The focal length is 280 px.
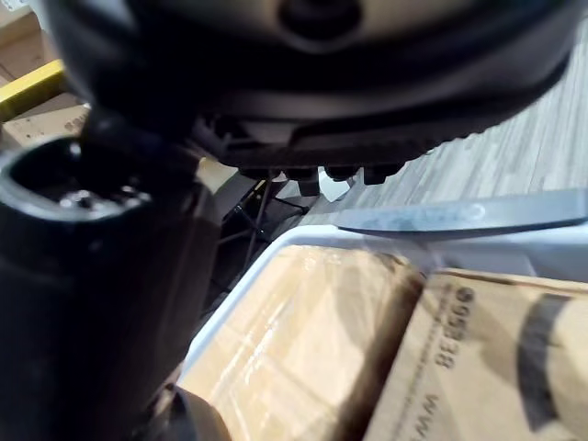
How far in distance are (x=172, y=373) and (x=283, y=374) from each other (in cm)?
11.4

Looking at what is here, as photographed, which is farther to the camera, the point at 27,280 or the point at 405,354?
the point at 405,354

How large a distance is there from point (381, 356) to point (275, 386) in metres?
0.068

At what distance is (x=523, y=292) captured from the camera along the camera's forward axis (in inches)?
4.66

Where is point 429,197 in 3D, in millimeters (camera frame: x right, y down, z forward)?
(529, -125, 1123)

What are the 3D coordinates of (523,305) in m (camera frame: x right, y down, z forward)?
(0.094, 0.033, 0.115)

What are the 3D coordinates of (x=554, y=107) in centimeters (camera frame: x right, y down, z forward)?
(96.5, -45.7, 102.0)

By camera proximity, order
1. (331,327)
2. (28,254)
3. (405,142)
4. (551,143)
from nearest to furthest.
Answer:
(28,254), (405,142), (331,327), (551,143)

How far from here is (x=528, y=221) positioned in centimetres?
14.1

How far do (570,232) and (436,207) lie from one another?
0.070 m

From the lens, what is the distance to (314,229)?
0.998ft

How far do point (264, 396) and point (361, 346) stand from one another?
6.9 centimetres

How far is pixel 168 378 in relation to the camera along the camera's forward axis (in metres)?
0.068

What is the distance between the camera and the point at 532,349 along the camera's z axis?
0.103 metres

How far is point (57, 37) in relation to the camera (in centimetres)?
4.2

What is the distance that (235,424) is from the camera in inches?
6.39

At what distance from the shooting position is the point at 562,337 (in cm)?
10.0

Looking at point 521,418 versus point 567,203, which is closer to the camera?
point 521,418

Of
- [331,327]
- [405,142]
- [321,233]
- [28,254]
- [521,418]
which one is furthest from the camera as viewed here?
[321,233]

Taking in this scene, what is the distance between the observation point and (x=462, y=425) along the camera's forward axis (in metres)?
0.100

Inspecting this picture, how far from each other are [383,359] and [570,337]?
7.5 cm

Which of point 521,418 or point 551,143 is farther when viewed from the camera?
point 551,143

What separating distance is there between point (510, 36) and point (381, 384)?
0.459 feet
